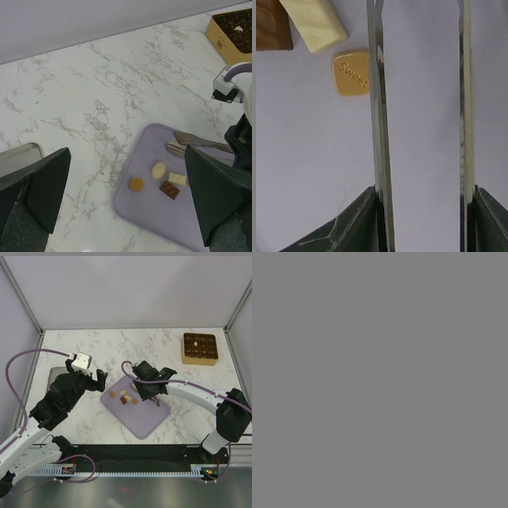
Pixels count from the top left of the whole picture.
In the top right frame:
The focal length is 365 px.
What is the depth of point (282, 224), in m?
0.258
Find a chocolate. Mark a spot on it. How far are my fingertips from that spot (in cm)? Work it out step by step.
Where the fingertips would meet: at (425, 195), depth: about 14.9 cm
Chocolate: at (314, 15), depth: about 19.0 cm
Forward = object depth - fingertip depth = 19.0 - 14.9 = 4.1 cm
Right of the fingertips: about -5.9 cm
Down from the fingertips: about -8.9 cm
Straight-line distance = sqrt(forward^2 + right^2 + down^2) = sqrt(4.1^2 + (-5.9)^2 + (-8.9)^2) = 11.4 cm
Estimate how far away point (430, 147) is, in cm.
23.6
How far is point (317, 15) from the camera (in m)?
0.190
